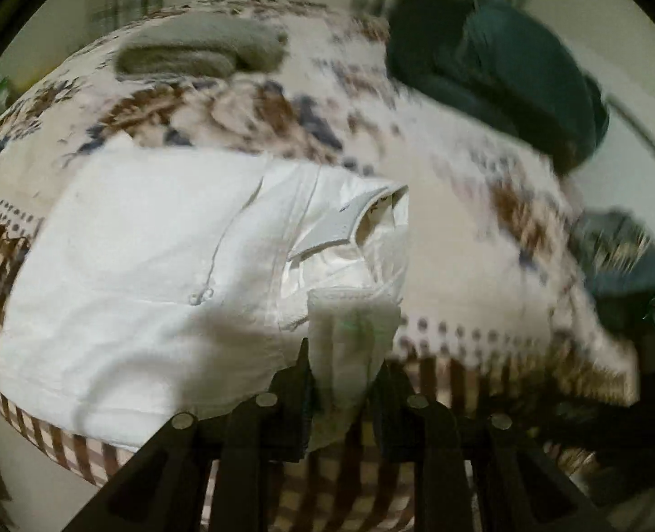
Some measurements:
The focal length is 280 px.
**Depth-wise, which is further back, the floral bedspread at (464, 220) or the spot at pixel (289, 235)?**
The floral bedspread at (464, 220)

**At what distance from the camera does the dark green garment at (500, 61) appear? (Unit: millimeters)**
363 millimeters

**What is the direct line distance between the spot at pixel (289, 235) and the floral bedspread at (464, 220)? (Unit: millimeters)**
203 millimeters

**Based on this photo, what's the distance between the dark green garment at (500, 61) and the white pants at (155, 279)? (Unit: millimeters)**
662 millimeters

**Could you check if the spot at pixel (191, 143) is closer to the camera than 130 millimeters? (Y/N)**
N

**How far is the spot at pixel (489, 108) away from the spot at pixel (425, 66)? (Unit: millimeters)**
168 millimeters

